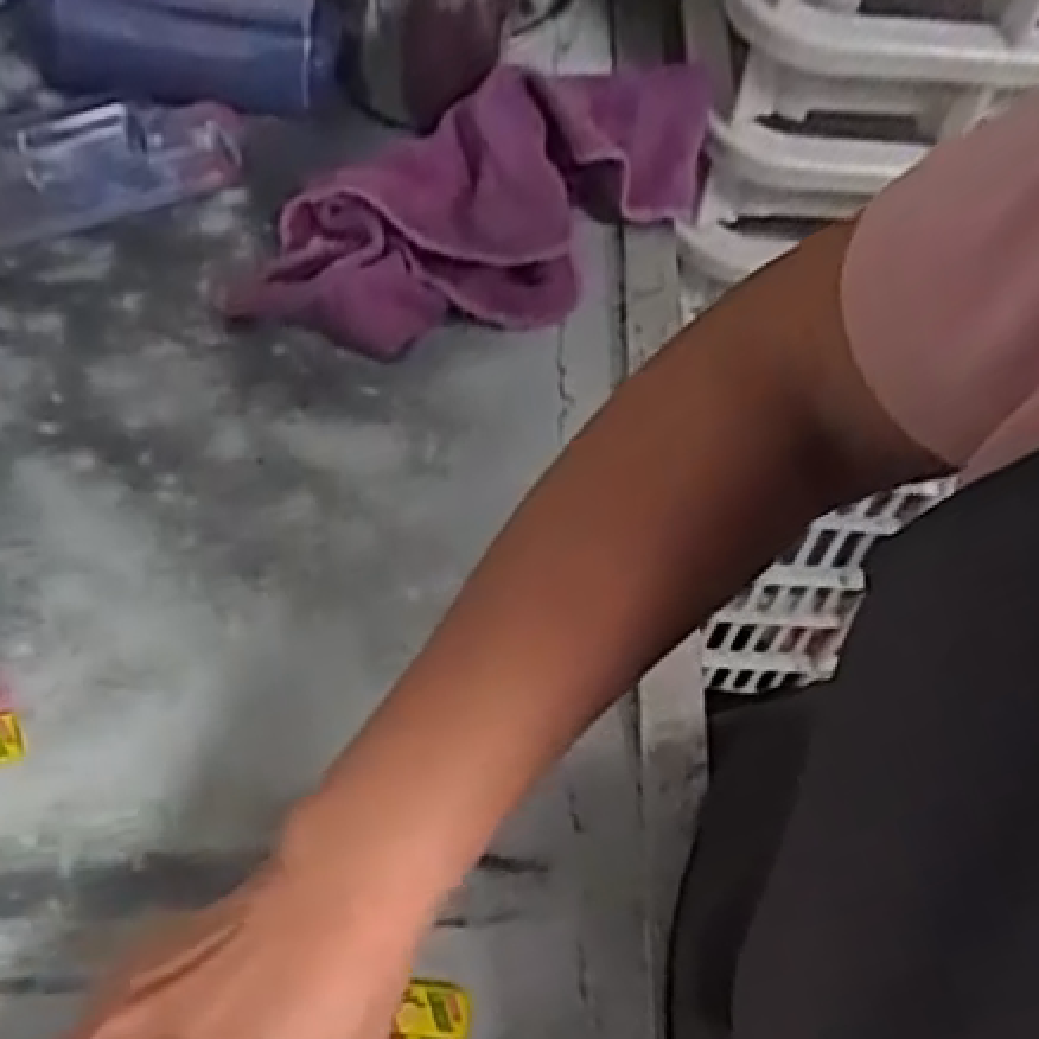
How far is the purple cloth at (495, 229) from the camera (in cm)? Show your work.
Edges: (261, 323), (683, 64)
True size ≈ 21.8 cm
Size in the image = √((683 − 261)² + (323 − 64)²) = 495 px
Focal length ≈ 1340 px
Distance = focal length × true size / size in the image = 1340 × 21.8 / 495 = 59.0 cm
